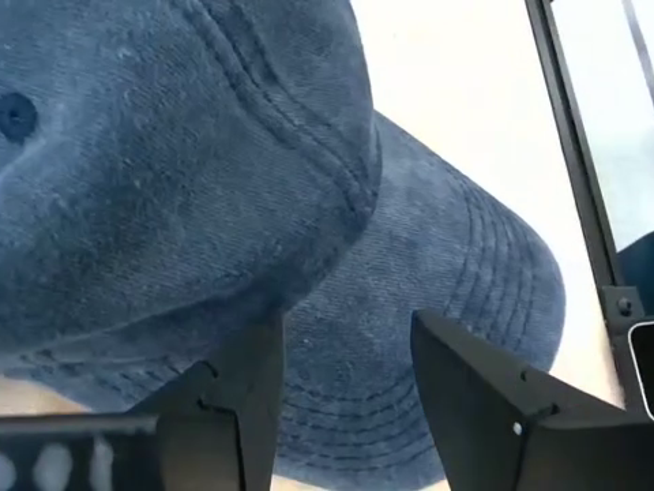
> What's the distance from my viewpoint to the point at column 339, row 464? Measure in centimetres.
12.6 centimetres.
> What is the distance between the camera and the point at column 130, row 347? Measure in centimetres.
10.0 centimetres.
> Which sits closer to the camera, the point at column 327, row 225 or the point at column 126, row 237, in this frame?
The point at column 126, row 237.
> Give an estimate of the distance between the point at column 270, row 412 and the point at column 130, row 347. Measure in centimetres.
3.9 centimetres.
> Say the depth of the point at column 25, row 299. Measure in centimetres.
7.3 centimetres.
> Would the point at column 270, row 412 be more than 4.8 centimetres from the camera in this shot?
Yes.
